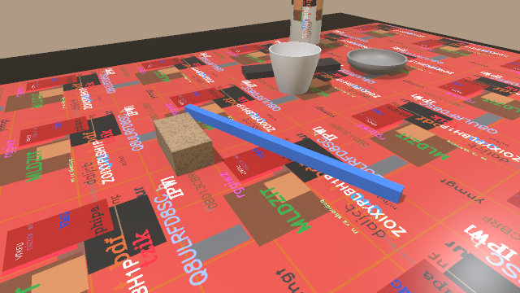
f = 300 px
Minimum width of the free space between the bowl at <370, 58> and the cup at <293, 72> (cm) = 7.6
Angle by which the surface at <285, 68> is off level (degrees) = 78
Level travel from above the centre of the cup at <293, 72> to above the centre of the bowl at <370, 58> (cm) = 14.8
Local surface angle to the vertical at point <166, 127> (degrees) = 90
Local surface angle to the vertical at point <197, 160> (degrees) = 0
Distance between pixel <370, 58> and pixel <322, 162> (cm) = 31.3
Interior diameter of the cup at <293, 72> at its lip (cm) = 6.4
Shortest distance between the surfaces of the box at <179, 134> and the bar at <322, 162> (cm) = 2.4
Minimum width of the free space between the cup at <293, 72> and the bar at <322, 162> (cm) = 10.5
